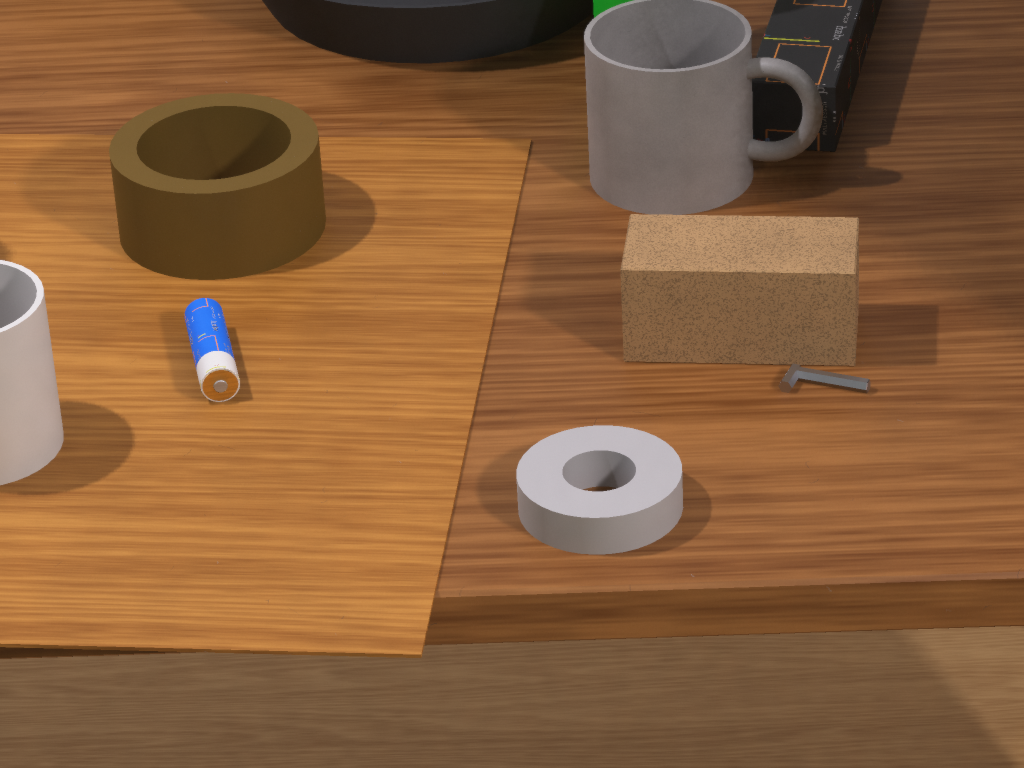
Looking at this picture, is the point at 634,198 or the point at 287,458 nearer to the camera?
the point at 287,458

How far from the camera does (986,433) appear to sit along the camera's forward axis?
61.93 inches

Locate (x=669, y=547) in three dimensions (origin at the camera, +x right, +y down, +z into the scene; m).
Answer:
(0.067, 0.070, 1.510)

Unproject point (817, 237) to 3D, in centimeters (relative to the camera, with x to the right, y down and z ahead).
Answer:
(14.0, -6.7, 162.6)

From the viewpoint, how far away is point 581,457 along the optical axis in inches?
60.70

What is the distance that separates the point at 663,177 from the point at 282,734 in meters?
1.191

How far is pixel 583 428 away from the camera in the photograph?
1557 mm

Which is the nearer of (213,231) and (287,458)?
(287,458)

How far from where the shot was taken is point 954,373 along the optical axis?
63.63 inches

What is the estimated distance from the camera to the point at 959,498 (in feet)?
5.023

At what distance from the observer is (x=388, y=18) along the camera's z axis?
1.870 m

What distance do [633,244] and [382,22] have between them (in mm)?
304

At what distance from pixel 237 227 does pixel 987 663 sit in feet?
4.315

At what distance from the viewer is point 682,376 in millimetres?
1625

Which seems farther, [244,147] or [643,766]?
[643,766]

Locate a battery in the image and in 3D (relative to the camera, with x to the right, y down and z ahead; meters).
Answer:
(212,350), at (-0.138, -0.015, 1.626)

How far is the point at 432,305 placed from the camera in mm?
1686

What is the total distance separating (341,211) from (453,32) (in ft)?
0.527
